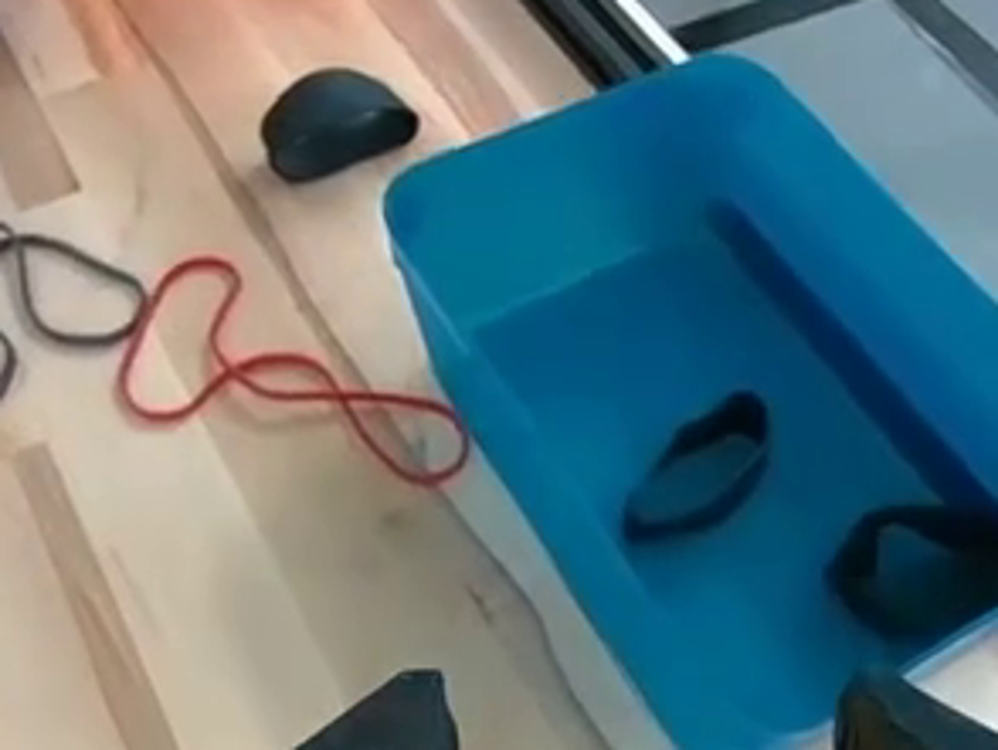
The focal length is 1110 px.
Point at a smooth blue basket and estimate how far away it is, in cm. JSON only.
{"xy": [667, 259], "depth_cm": 37.1}
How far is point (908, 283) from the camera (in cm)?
30.8
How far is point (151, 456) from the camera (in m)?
0.332
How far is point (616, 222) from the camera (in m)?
0.358
